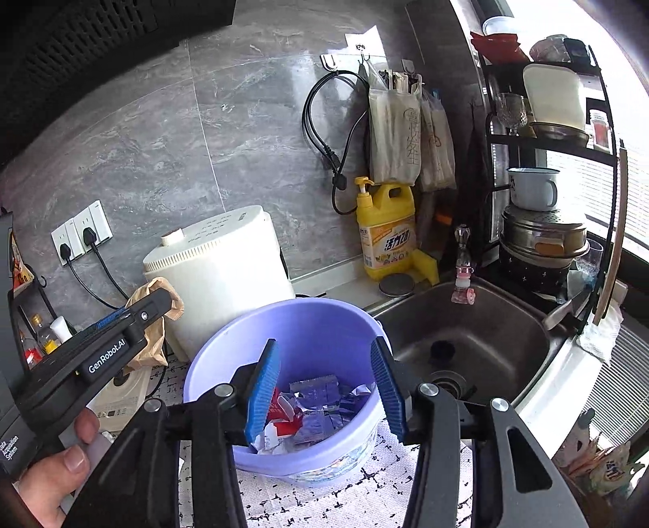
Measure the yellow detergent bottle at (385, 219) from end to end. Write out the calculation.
Real size ≈ 21.0 cm
Edges: (384, 183), (388, 274)
Size in the image = sqrt((388 - 384)^2 + (274 - 183)^2) = 91 px
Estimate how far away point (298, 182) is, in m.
0.502
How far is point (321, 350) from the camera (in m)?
0.305
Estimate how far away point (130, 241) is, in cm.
40.4
